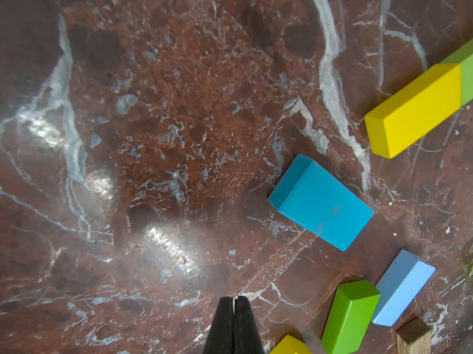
would the yellow block seen at (410, 113) be more than 50 millimeters across
Return a boolean.
Answer: false
What depth would a depth sensor at the camera report for the yellow block seen at (410, 113)?
Answer: roughly 115 millimeters
